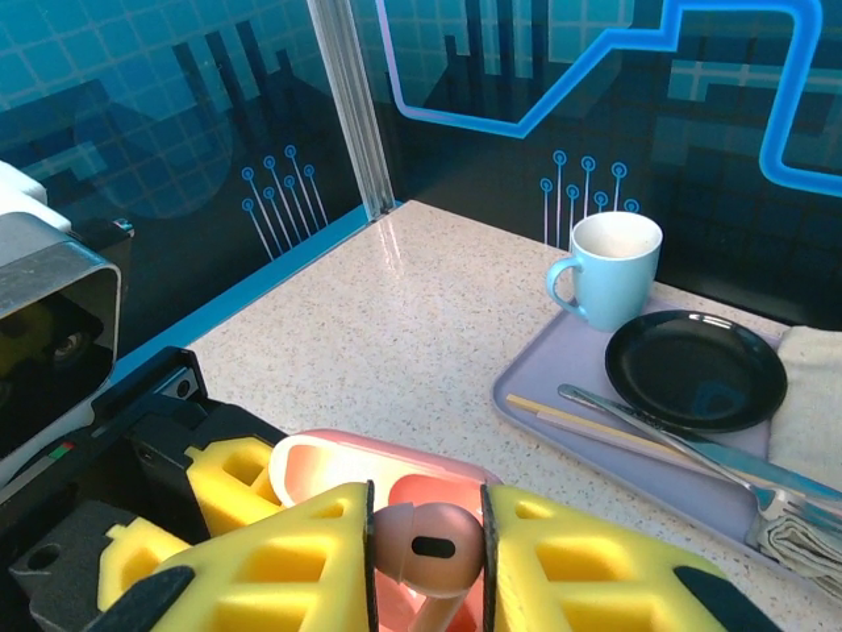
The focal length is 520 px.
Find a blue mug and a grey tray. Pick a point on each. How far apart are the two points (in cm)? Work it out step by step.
Blue mug: at (612, 262), depth ≈ 46.9 cm
Grey tray: at (569, 352), depth ≈ 52.9 cm
Gap in the image plane ≈ 8.8 cm
Depth gap = 52.9 − 46.9 = 6.0 cm
Distance = √(gap in the image plane² + depth gap²) = √(8.8² + 6.0²) = 10.7 cm
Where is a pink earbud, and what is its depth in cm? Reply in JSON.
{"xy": [428, 545], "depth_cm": 8.3}
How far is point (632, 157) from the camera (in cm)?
53.6
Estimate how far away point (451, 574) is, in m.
0.082
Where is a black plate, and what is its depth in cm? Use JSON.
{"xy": [693, 369], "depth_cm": 47.4}
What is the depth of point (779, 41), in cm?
39.8
